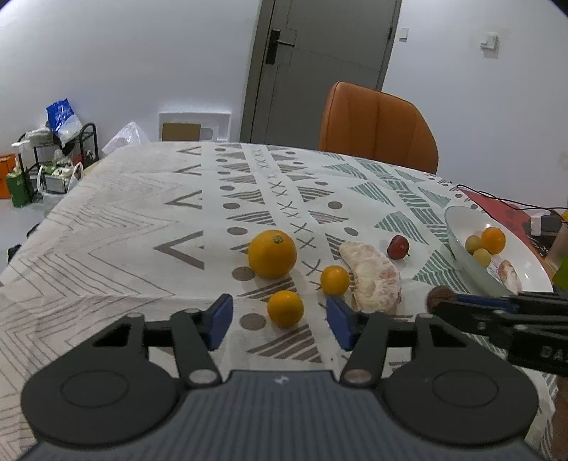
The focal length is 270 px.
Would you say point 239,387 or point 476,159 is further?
point 476,159

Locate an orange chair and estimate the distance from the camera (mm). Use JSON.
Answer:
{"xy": [378, 126], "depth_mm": 764}

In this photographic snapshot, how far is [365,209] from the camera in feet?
1.052

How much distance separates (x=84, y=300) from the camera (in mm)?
150

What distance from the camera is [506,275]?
246mm

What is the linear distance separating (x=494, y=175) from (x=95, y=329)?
1219 mm

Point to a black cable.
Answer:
(519, 204)

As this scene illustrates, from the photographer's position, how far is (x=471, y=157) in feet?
2.944

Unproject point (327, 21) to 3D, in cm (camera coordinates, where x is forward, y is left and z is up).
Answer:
(119.7, -28.5, 131.8)

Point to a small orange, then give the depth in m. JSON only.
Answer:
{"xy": [284, 307], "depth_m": 0.168}

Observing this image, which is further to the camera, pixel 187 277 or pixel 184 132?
pixel 184 132

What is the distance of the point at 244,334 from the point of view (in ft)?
0.542

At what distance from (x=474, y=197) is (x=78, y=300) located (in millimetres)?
774

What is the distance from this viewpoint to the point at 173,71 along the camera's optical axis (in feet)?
4.091

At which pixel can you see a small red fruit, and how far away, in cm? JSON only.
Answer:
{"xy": [398, 247], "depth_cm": 25.2}

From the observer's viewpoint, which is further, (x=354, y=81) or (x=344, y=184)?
(x=354, y=81)

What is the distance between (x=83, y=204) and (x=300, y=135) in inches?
62.25

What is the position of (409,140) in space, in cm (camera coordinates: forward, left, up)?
(78.5, -43.7, 32.7)

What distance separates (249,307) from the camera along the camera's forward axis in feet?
0.604

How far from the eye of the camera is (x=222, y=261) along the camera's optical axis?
0.697ft

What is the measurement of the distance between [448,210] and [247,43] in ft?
4.910
